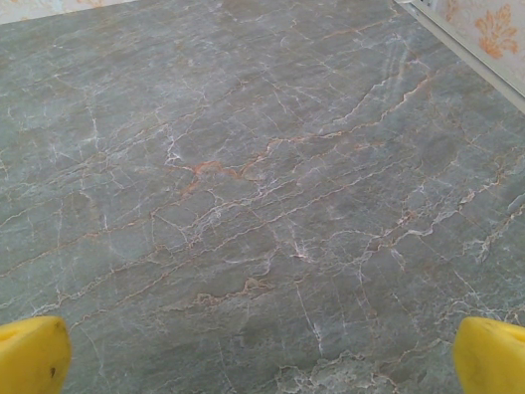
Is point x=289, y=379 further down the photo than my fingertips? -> Yes.
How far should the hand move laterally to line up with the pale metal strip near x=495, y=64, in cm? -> My estimate is 19.5 cm right.
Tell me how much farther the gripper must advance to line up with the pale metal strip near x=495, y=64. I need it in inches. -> 10.5 in.
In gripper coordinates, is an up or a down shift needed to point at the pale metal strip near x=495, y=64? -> Move up.
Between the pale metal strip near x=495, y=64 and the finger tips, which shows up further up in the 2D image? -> The pale metal strip near x=495, y=64 is further up in the 2D image.
